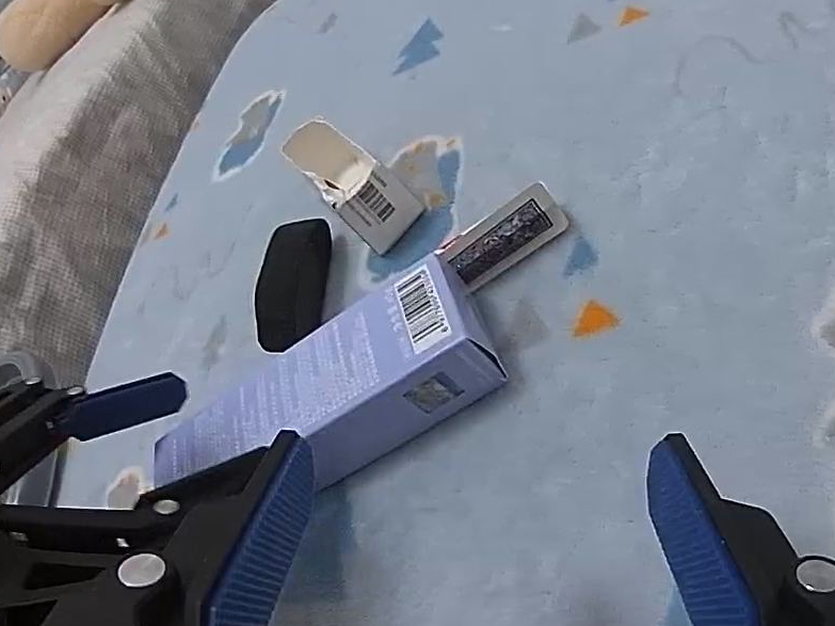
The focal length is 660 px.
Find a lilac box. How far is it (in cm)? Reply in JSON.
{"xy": [395, 365], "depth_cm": 20.9}
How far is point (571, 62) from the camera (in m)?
0.31
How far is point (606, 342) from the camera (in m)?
0.21
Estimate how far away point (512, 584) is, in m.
0.18
